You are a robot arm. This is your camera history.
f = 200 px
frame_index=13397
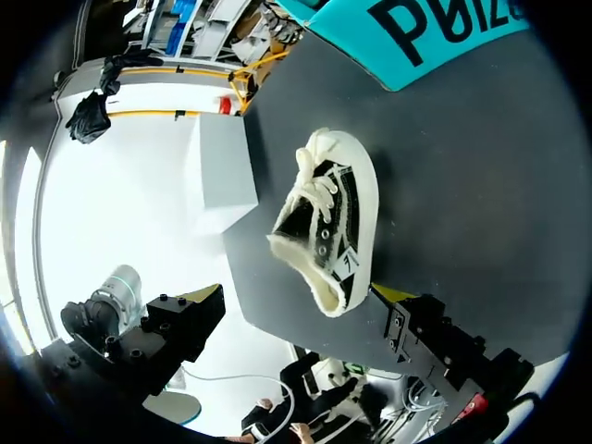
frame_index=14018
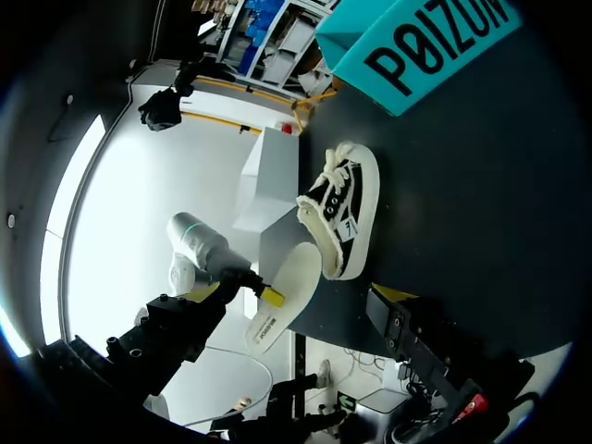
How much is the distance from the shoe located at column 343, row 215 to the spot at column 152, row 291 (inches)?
approx. 65.8 in
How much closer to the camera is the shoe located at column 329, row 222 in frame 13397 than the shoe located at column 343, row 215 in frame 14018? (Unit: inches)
3.7 in
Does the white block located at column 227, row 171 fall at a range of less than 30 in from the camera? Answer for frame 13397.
yes
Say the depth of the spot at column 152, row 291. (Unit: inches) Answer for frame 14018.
approx. 47.6 in
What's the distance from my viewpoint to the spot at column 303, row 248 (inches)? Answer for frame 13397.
approx. 7.8 in
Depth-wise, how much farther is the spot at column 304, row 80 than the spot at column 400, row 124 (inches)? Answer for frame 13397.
approx. 4.6 in
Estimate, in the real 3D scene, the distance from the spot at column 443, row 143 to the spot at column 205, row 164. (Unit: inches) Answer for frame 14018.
approx. 77.8 in
